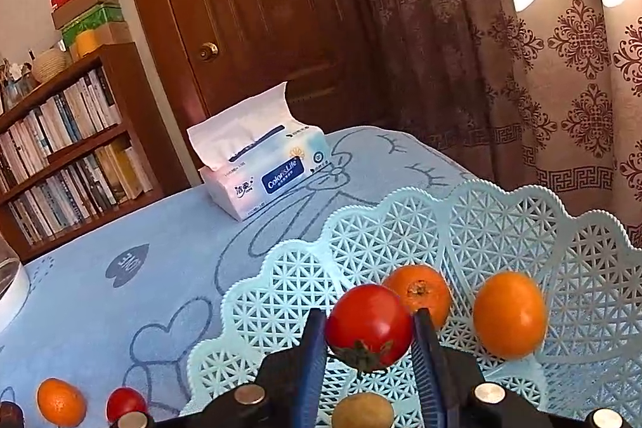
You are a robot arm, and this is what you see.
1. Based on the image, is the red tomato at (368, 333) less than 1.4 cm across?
no
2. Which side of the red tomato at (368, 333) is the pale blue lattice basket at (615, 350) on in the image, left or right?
right
